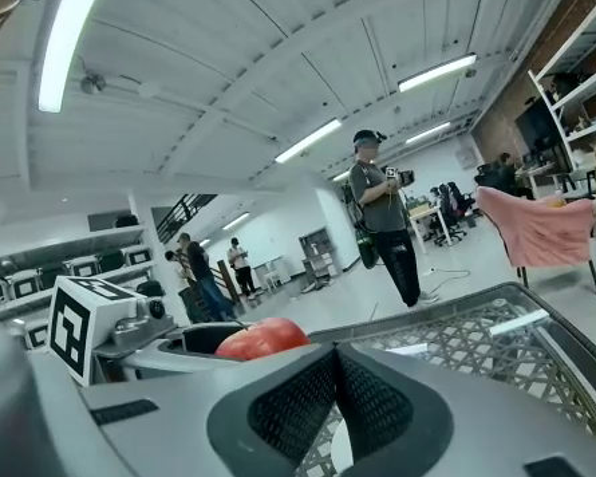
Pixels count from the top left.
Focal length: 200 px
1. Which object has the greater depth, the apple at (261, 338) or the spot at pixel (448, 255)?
the spot at pixel (448, 255)
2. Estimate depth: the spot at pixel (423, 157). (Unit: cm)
about 485.9cm
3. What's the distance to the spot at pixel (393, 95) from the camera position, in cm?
about 293.5cm
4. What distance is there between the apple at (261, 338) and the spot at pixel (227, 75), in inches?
about 104.4in
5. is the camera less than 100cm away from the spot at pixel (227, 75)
no
